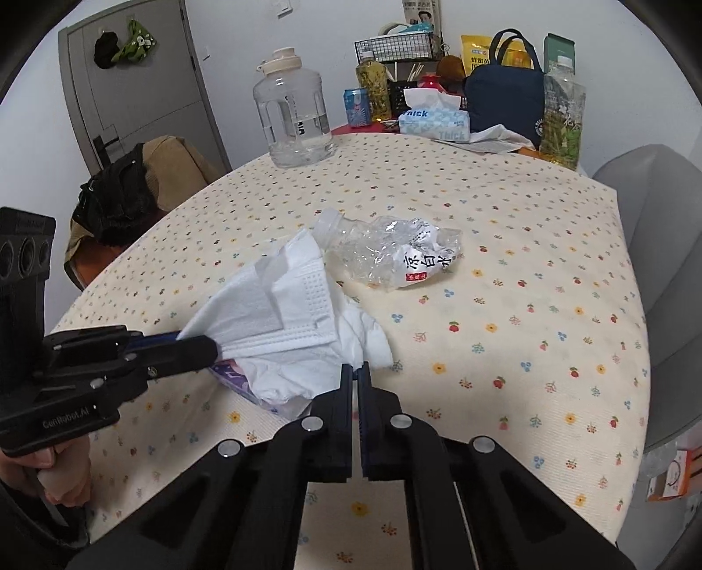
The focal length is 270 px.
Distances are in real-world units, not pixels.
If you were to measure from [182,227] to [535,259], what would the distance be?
0.451 metres

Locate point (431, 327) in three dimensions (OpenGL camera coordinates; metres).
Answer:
(0.051, -0.017, -0.164)

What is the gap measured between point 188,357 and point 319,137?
0.417 metres

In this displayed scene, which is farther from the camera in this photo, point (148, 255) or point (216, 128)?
point (216, 128)

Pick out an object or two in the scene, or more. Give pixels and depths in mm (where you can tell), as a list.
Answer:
- can [356, 105]: 556 mm
- large water jug [293, 119]
- crushed clear plastic bottle [390, 252]
- tissue box [434, 121]: 407 mm
- navy bag [504, 92]: 359 mm
- mask [284, 307]: 132 mm

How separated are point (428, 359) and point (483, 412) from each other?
0.148 feet

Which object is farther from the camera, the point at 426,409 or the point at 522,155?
the point at 522,155

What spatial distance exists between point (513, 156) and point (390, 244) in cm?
36.4

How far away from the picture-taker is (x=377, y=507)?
9.9cm

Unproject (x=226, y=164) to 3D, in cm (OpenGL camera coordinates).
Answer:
(-86.0, 94.7, -155.3)

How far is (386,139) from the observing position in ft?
1.469

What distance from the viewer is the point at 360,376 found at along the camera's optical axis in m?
0.110

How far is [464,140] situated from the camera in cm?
40.8

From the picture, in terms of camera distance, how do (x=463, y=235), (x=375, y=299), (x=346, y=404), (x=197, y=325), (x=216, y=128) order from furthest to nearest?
(x=216, y=128) > (x=463, y=235) > (x=375, y=299) > (x=197, y=325) > (x=346, y=404)

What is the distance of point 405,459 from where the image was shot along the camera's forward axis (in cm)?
6.6

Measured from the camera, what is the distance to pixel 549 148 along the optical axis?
13.34 inches

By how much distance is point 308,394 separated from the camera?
0.123m

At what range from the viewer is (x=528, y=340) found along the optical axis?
144 millimetres
